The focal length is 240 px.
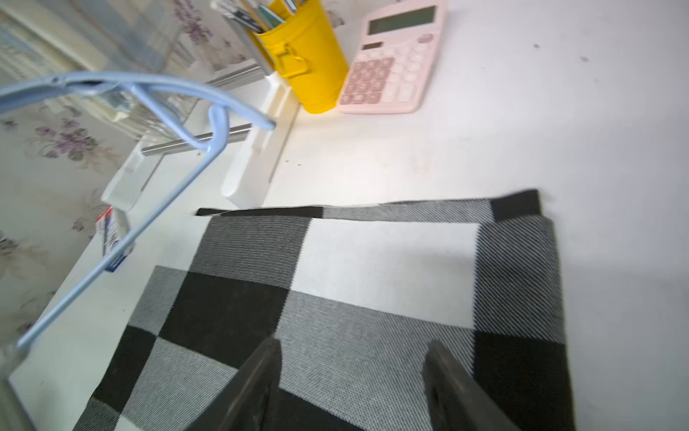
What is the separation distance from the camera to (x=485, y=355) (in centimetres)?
15.8

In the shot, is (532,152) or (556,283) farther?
(532,152)

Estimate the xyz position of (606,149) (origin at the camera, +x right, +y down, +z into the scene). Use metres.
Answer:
(0.204, -0.047, 0.189)

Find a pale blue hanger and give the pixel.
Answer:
[175, 191]

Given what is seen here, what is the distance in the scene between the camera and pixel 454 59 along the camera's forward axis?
300 millimetres

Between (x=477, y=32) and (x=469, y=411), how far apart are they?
38.1cm

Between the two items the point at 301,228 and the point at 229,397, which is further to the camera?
the point at 301,228

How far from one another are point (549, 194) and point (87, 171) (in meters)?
0.83

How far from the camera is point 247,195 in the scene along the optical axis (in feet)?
1.02

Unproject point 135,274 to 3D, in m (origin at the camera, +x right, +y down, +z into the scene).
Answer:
(-0.335, 0.090, 0.382)

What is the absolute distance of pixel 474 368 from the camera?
158 millimetres

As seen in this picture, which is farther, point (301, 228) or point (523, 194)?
point (301, 228)

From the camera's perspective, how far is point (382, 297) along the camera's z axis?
8.03 inches

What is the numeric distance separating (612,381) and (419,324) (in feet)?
0.35

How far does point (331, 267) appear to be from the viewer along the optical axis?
0.24m

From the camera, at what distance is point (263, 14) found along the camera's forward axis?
0.879ft

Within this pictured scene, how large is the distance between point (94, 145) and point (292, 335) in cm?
66.9

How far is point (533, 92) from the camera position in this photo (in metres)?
0.24
